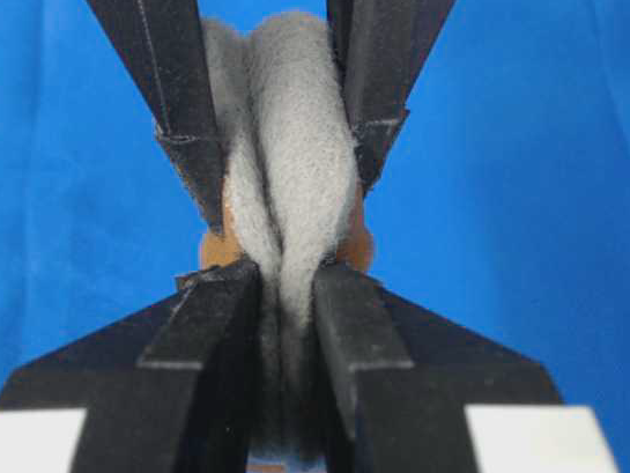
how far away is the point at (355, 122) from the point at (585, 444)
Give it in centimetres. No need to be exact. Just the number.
10
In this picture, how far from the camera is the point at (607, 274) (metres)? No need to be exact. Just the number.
0.33
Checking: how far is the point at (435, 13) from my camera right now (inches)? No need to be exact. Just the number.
4
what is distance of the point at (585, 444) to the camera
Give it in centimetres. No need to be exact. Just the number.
7
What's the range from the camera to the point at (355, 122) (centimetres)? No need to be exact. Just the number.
16
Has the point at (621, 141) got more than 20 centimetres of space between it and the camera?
Yep.
